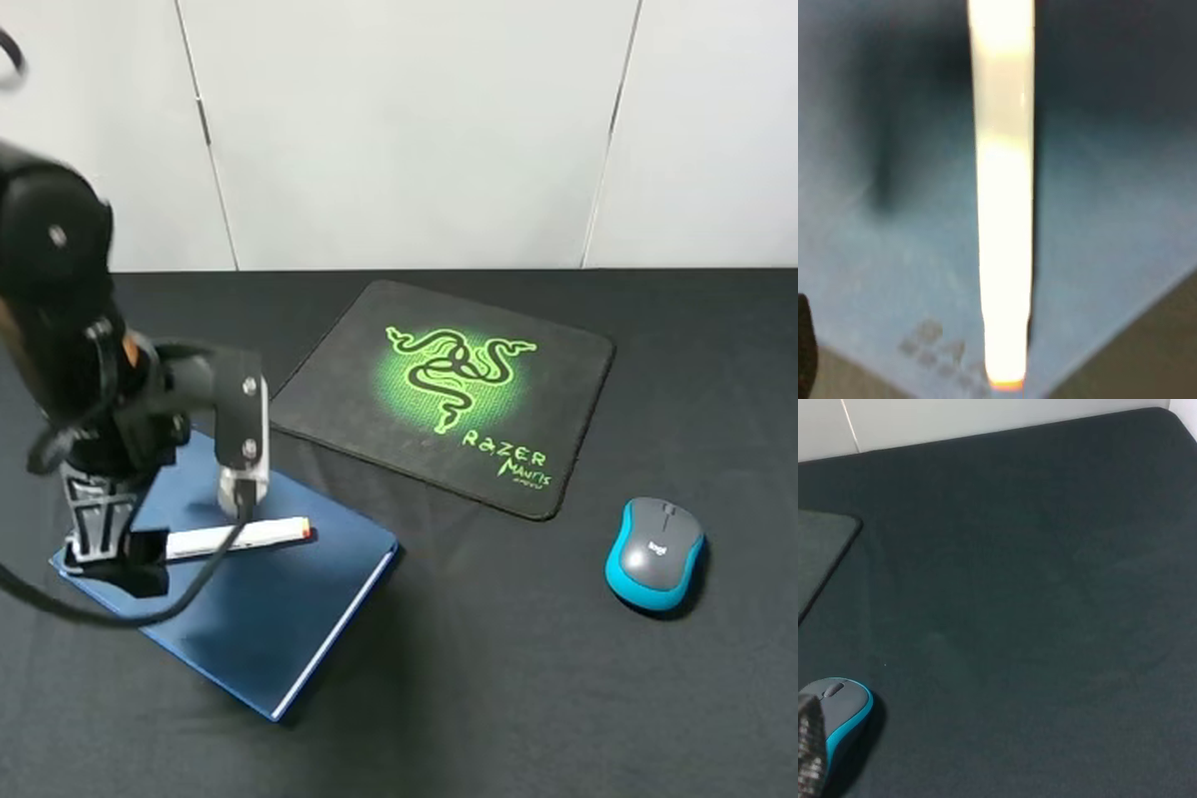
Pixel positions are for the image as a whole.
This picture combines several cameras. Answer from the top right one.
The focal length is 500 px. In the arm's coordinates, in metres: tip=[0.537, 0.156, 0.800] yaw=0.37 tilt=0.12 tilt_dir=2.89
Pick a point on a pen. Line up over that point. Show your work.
Pen: at (1004, 209)
Spot straight below the gripper: (1021, 264)
Gap right in the image: about -0.005 m
Gap up in the image: about 0.019 m
Image right, in the arm's axes = (cos(yaw), sin(yaw)) = (cos(0.37), sin(0.37)) = (0.932, 0.362)
Image up, in the arm's axes = (-sin(yaw), cos(yaw)) = (-0.362, 0.932)
Move = gap right * image right + gap up * image up = -0.005 * (0.932, 0.362) + 0.019 * (-0.362, 0.932) = (-0.012, 0.016) m
Target = tip + move = (0.537, 0.156) + (-0.012, 0.016) = (0.525, 0.172) m
Length of the move = sqrt((-0.012)^2 + 0.016^2) = 0.02000 m
Already lined up (within 0.02 m)? 0.02000 >= 0.02, so no
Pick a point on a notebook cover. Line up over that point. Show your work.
Notebook cover: at (855, 166)
Spot straight below the gripper: (1021, 264)
Gap right in the image: about -0.049 m
Gap up in the image: about 0.031 m
Image right, in the arm's axes = (cos(yaw), sin(yaw)) = (cos(0.37), sin(0.37)) = (0.932, 0.362)
Image up, in the arm's axes = (-sin(yaw), cos(yaw)) = (-0.362, 0.932)
Move = gap right * image right + gap up * image up = -0.049 * (0.932, 0.362) + 0.031 * (-0.362, 0.932) = (-0.057, 0.011) m
Target = tip + move = (0.537, 0.156) + (-0.057, 0.011) = (0.480, 0.167) m
Length of the move = sqrt((-0.057)^2 + 0.011^2) = 0.058 m
Already lined up (within 0.02 m)? 0.058 >= 0.02, so no
